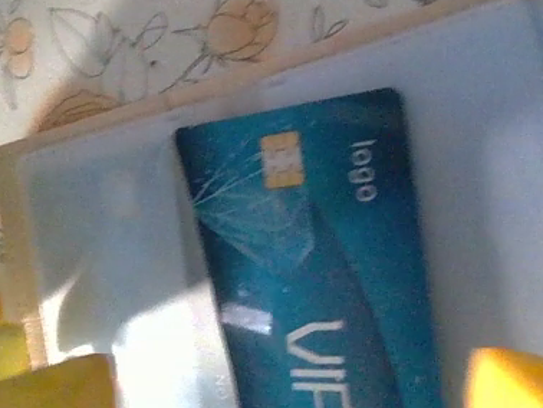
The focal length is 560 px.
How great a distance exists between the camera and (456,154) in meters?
0.107

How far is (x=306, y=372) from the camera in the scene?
0.383 feet

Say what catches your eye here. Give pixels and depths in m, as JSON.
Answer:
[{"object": "blue credit card", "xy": [313, 298], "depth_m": 0.114}]

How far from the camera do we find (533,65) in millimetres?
101

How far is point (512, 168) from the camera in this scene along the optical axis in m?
0.103

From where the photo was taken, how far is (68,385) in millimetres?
81

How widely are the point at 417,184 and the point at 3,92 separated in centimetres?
12.3

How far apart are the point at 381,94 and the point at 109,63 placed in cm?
7.6

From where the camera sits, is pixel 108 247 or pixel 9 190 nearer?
pixel 108 247

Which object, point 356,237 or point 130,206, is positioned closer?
point 356,237

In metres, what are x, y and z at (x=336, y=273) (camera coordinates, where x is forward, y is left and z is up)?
(0.112, -0.013, -0.014)

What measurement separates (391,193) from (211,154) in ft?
0.132

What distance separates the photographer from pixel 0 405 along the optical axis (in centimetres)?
7.7

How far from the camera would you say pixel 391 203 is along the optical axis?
0.350 feet

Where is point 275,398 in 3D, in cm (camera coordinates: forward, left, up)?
(12.0, -0.1, -4.1)

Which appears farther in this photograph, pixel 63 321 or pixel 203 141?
pixel 63 321

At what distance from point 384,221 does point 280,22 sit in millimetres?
51

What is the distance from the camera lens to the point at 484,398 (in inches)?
3.49
